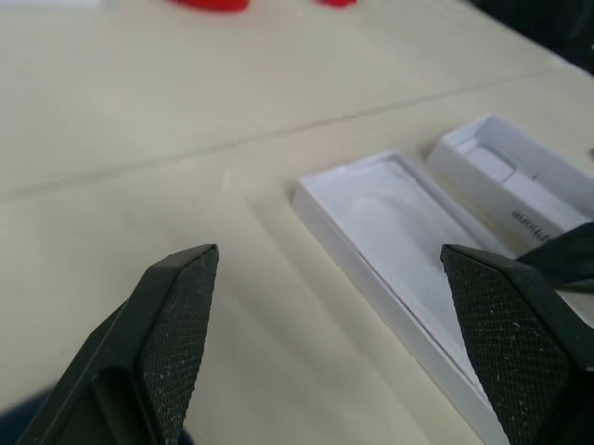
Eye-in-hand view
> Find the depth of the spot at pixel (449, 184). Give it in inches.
11.9
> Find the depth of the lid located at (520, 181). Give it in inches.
12.9
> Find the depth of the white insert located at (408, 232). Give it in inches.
9.8
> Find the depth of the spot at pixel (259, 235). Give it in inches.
8.7
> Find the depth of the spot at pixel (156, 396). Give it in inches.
2.4
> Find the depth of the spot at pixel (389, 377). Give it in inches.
7.0
